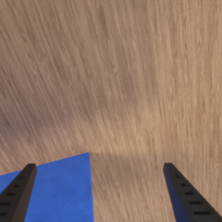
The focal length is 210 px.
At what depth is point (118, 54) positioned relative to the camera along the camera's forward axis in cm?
72.4

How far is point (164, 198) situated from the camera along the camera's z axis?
43.44 inches

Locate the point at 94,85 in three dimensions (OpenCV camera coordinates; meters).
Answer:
(-0.062, -0.093, 0.765)

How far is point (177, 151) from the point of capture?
967mm

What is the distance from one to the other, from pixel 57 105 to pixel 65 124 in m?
0.088

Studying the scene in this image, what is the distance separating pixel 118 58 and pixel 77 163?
448 mm

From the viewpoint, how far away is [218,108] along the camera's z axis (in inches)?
34.88

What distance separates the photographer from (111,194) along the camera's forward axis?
40.99 inches

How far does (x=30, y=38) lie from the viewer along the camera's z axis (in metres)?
0.660

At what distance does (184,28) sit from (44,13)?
462mm

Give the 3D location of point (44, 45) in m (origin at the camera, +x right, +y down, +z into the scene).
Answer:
(-0.220, -0.214, 0.677)

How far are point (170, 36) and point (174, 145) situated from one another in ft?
1.550

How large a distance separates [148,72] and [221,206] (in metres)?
0.933

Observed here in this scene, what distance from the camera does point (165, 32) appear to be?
2.341ft

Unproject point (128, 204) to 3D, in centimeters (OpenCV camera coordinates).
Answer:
(9.2, 48.8, 109.1)

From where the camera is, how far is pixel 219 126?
0.932 meters

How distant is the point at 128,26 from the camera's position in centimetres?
68.6
